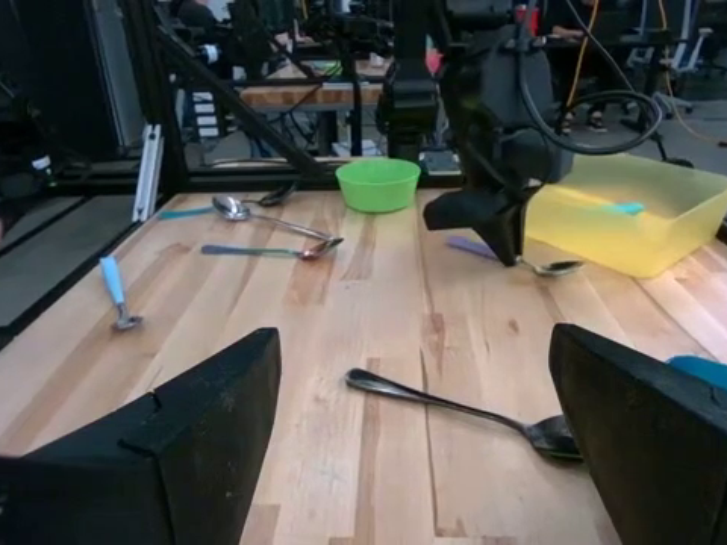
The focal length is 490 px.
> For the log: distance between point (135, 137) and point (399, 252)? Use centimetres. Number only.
55.6
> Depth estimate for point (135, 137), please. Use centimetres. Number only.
85.3
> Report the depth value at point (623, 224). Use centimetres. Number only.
47.6
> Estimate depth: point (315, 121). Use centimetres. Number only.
186.2
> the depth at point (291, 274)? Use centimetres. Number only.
53.6
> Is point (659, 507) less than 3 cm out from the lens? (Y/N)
N
